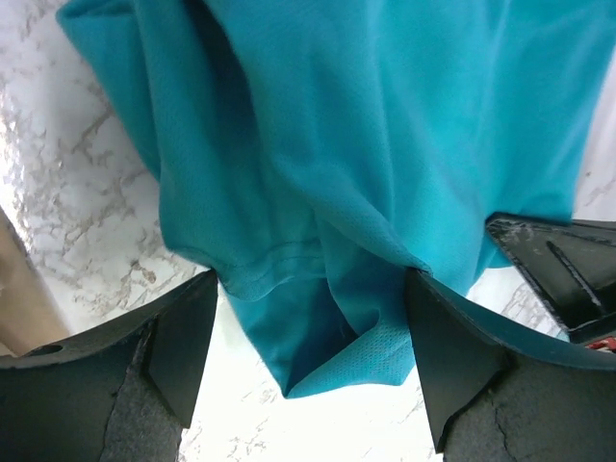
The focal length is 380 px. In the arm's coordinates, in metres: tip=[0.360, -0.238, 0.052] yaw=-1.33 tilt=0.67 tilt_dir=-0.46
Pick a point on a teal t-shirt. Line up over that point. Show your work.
Teal t-shirt: at (332, 146)
Going straight down, the gripper lands at: (309, 279)
Gap right in the picture ≈ 0.001 m
Gap up in the picture ≈ 0.053 m
Picture right, in the arm's axes = (cos(yaw), sin(yaw)) = (cos(-1.33), sin(-1.33)) = (0.238, -0.971)
Picture up, in the arm's axes = (-sin(yaw), cos(yaw)) = (0.971, 0.238)
Move = gap right × picture right + gap up × picture up = 0.001 × (0.238, -0.971) + 0.053 × (0.971, 0.238) = (0.052, 0.012) m
Target = tip + move = (0.360, -0.238) + (0.052, 0.012) = (0.412, -0.226) m
Length of the move = √(0.052² + 0.012²) = 0.053 m
Lined up already (within 0.02 m)? 0.053 ≥ 0.02, so no
